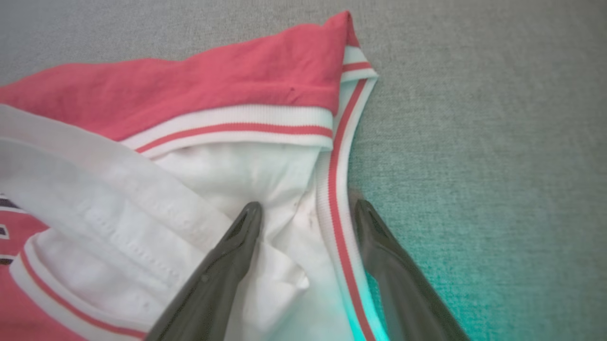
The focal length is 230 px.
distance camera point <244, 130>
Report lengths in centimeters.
9.4 cm or so.
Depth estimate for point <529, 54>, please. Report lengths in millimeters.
110 mm.
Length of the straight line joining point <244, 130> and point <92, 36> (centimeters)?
They're about 17.0 cm apart.
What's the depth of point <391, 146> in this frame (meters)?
0.103 m or so.
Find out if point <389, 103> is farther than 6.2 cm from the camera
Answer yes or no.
Yes.
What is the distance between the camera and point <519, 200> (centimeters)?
Point <519, 200> sits about 9.0 cm away.
